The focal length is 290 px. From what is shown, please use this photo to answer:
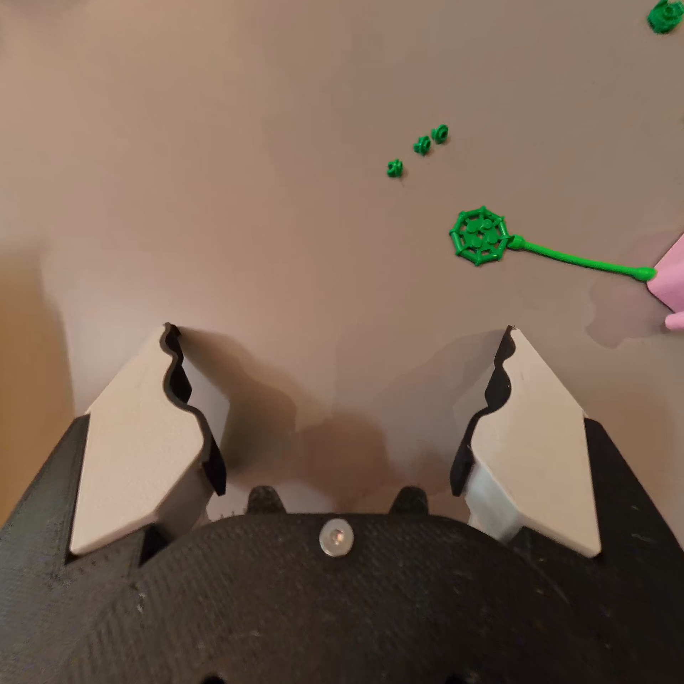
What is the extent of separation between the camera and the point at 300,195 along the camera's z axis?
0.148 meters

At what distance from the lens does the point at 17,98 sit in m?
0.152

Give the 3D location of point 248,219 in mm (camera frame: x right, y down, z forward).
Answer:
(-47, -62, 146)

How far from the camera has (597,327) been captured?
140 millimetres

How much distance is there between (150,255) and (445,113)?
0.561 feet

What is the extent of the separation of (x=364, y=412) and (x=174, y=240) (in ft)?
0.417

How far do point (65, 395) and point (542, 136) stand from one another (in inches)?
10.70

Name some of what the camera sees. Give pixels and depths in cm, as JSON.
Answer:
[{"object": "pink block", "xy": [672, 275], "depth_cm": 13.0}, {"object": "long green stem", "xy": [577, 260], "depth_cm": 14.1}]

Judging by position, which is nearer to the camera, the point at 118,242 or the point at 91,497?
the point at 91,497

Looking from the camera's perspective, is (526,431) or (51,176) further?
(51,176)

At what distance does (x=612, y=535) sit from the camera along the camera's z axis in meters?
0.054

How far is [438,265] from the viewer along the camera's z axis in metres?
0.144

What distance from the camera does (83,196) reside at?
14.6 centimetres

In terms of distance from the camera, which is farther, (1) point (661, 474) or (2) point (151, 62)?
(2) point (151, 62)

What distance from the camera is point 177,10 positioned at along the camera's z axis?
6.28 inches

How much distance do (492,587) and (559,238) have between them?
16.1 cm

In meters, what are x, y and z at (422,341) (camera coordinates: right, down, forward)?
(0.039, 0.000, 0.139)

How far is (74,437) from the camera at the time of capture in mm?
72
